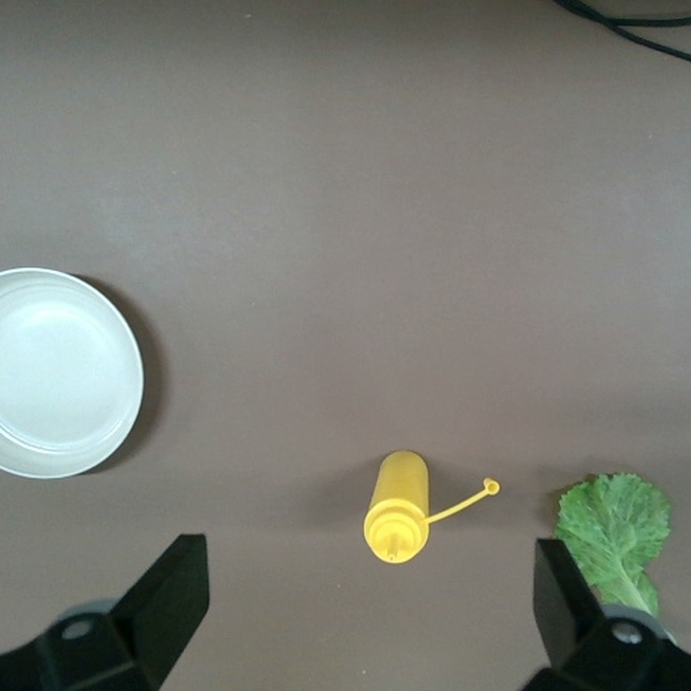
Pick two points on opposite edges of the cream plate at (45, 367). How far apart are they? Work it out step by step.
True size ≈ 19.8 cm
Opposite edges: (46, 269), (46, 477)
Size in pixels = 477 − 269 = 208 px
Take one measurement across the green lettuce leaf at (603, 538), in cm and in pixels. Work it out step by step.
True size ≈ 10.4 cm
Opposite edges: (554, 532), (661, 547)
Size in pixels = √((661 − 554)² + (547 − 532)²) = 108 px
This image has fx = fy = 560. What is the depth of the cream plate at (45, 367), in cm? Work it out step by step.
Distance = focal length × true size / size in pixels = 560 × 19.8 / 208 = 53.3 cm
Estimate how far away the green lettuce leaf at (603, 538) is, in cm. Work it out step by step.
Distance = focal length × true size / size in pixels = 560 × 10.4 / 108 = 53.9 cm
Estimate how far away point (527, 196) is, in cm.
51.5
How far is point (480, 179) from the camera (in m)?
0.51
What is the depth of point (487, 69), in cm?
50.5
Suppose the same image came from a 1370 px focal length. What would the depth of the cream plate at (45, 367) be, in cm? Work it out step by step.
Distance = focal length × true size / size in pixels = 1370 × 19.8 / 208 = 130.4 cm
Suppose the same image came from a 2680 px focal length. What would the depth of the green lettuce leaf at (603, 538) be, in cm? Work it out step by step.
Distance = focal length × true size / size in pixels = 2680 × 10.4 / 108 = 258.1 cm
